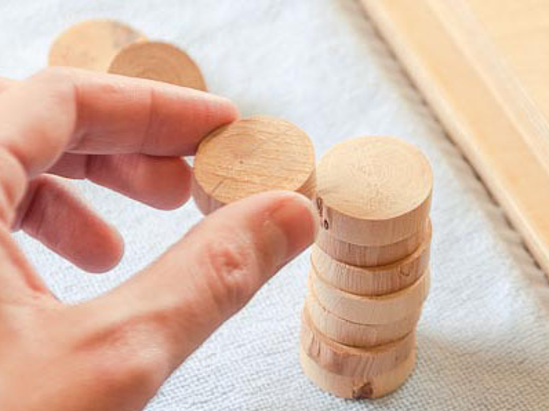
- Looking at the picture, what's the actual width of the stack of wooden disc at x=367, y=266 in centimeters? Round it.
- 3 cm.
- Longest visible extent of the wooden disc at x=371, y=302 in centimeters? Round it.
- 3 cm.
- How long is the stack of wooden disc at x=367, y=266 in reality in centimeters? Round it.
- 7 cm.
- The small wooden disc at x=251, y=162, length end to end in centimeters? Round it.
- 3 cm.
- How far is the stack of wooden disc at x=367, y=266 from me, looking through this camera in centimeters? Round it.
- 50 cm.
